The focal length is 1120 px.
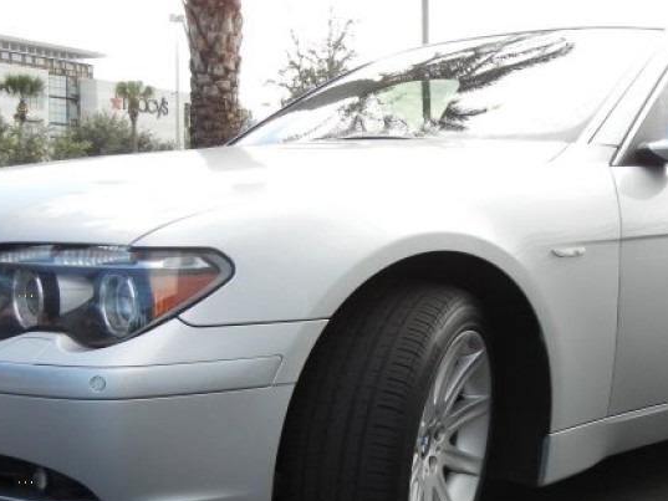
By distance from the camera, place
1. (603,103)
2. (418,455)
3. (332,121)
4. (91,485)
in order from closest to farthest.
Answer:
(91,485)
(418,455)
(603,103)
(332,121)

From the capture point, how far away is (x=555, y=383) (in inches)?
116

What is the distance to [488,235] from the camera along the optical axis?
2775 mm

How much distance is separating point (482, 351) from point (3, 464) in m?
1.22

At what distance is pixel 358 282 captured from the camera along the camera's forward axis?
8.20 ft

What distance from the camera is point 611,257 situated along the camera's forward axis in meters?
3.08

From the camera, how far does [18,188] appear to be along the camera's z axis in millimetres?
2732

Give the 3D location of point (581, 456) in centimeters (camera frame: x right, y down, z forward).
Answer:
(70, 58, 310)

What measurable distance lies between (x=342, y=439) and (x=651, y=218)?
1.27m

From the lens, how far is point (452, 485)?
289 centimetres

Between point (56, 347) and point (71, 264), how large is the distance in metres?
0.18

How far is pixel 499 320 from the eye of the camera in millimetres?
3028

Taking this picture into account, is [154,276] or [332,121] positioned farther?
[332,121]

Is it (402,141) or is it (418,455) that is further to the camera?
(402,141)

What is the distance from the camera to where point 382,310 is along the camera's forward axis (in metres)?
2.63

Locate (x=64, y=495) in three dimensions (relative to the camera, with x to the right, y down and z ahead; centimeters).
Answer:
(-56, 51, 234)

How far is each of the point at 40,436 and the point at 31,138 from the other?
70021 mm

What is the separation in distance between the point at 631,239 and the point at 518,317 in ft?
1.43

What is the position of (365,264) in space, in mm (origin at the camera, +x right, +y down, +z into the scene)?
(70, 31, 2506)

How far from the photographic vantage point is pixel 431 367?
2.59 meters

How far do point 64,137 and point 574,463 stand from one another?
262ft

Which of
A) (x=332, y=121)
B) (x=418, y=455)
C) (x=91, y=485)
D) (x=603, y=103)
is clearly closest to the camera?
(x=91, y=485)

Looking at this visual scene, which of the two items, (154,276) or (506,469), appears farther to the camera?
(506,469)
